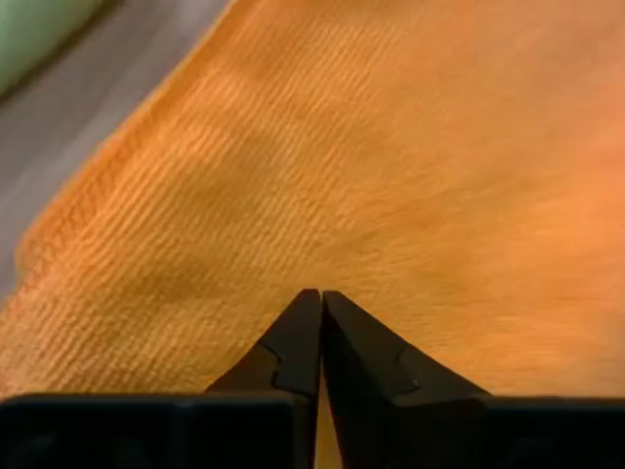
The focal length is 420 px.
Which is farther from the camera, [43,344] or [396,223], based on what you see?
[396,223]

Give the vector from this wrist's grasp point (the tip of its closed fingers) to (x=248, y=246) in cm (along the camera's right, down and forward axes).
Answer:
(-2.2, -1.7, 0.6)

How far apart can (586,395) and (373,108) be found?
0.333 ft

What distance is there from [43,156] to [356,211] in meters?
0.088

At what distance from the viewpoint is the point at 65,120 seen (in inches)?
4.52

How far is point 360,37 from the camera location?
0.423 ft

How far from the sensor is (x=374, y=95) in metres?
0.127

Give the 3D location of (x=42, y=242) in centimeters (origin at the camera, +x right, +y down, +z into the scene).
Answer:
(-7.0, 0.2, 10.4)

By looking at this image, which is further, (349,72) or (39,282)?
(349,72)

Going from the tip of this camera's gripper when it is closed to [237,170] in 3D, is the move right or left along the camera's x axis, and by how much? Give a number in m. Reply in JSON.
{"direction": "left", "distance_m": 0.025}

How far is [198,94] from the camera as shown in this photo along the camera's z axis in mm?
118

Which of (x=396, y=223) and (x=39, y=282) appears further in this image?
(x=396, y=223)

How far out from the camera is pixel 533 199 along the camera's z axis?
13.0 centimetres

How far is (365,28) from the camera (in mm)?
130

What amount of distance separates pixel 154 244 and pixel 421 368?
0.074 meters

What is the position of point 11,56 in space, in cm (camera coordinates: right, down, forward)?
(-8.0, -4.7, 10.7)

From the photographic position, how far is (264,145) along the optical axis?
119 millimetres

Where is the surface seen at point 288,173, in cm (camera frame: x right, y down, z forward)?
(-0.7, -1.7, 12.0)

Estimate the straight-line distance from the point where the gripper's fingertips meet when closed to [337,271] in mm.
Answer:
14

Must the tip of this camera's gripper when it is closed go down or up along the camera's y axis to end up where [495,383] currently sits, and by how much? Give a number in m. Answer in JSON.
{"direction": "down", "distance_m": 0.021}

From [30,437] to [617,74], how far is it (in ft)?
0.571

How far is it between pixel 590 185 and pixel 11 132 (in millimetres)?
170

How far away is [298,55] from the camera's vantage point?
12.5cm

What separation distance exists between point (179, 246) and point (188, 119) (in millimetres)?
36

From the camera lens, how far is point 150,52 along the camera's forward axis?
0.122 meters
